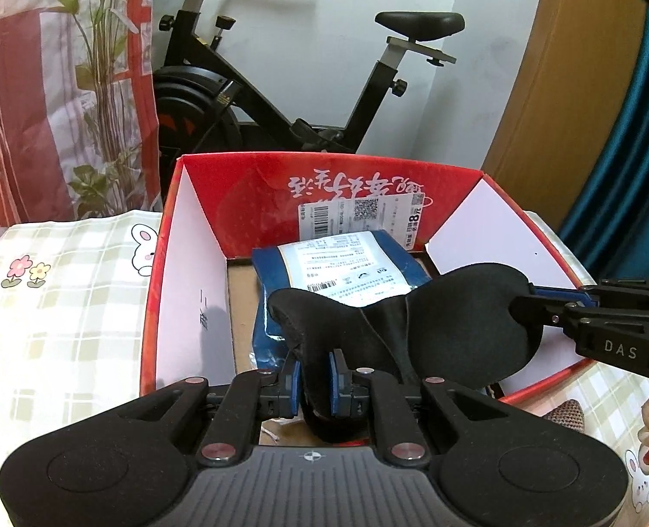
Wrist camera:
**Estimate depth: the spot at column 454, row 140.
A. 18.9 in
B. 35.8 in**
B. 35.8 in

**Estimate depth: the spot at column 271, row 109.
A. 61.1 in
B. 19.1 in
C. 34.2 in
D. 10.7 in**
C. 34.2 in

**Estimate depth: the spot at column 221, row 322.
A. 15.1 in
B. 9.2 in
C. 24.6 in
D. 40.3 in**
B. 9.2 in

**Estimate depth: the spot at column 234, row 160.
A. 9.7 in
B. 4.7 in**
A. 9.7 in

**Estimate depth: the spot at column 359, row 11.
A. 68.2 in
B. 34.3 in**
B. 34.3 in

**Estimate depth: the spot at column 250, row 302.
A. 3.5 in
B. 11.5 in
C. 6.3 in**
B. 11.5 in

